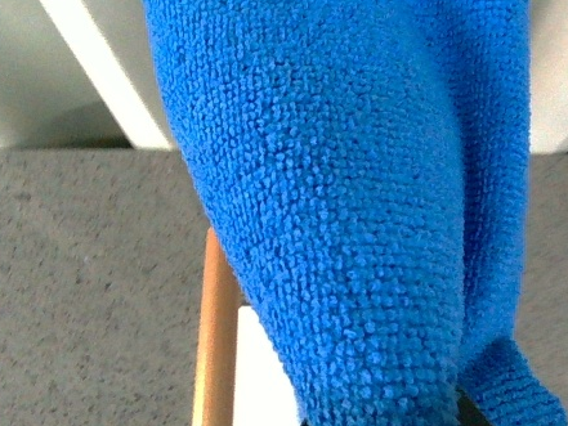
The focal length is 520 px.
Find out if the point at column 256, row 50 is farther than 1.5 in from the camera yes
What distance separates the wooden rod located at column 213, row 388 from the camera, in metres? Close to 0.172 m.
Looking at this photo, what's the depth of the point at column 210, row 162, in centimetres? It's roughly 9.2 cm from the lens.
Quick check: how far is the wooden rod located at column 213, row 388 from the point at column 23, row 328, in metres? About 0.225 m, straight-line.
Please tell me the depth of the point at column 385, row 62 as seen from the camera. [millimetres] It's 101 mm away.
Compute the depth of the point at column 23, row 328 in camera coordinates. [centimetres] Roughly 34.3 cm from the viewpoint.
